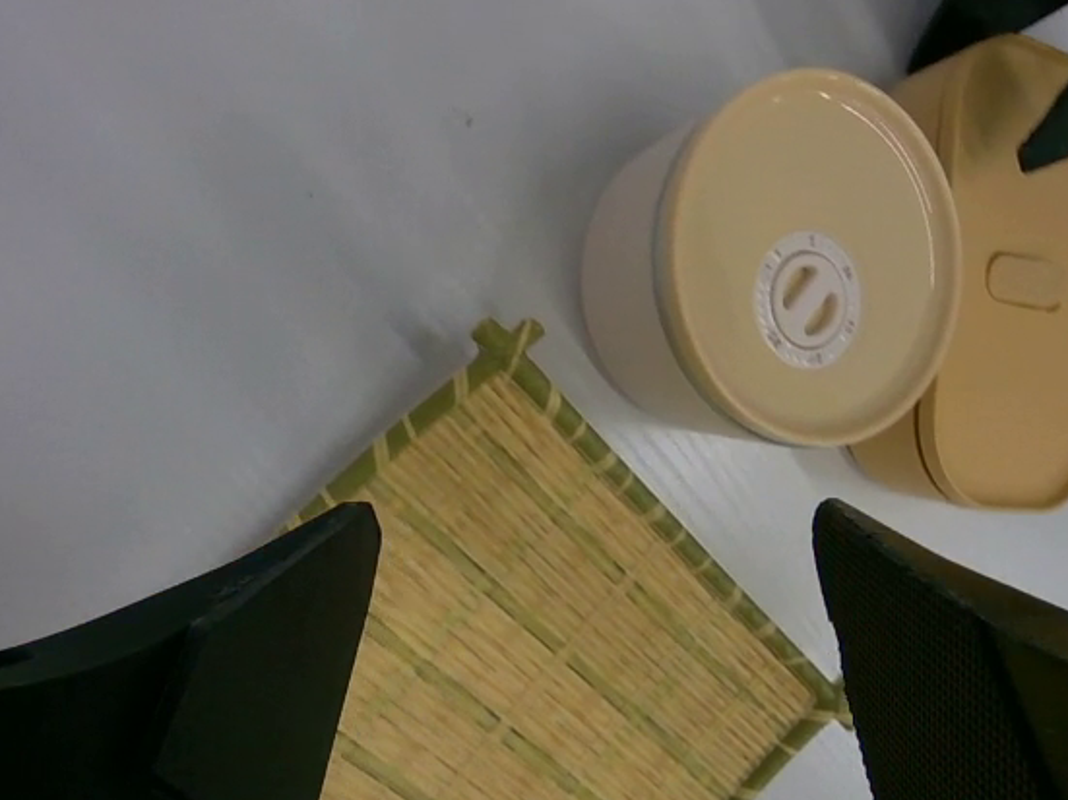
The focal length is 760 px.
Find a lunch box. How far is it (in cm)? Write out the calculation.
Pixel: (1024, 326)
Opposite edges: (969, 505), (1025, 40)
Size in pixels = √((1025 − 969)² + (505 − 40)²) = 468 px
Actual size ≈ 18.6 cm
Depth = focal length × actual size ÷ size in pixels = 760 × 18.6 ÷ 468 = 30.2 cm
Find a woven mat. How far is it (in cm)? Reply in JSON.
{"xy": [535, 636], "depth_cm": 26.9}
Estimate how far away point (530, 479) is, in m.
0.260
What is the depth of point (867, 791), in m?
0.348
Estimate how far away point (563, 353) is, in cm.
27.2
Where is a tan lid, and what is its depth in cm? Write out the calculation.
Pixel: (807, 256)
Opposite edges: (808, 70), (808, 444)
Size in pixels = 444 − 70 = 374 px
Actual size ≈ 11.2 cm
Depth = focal length × actual size ÷ size in pixels = 760 × 11.2 ÷ 374 = 22.8 cm
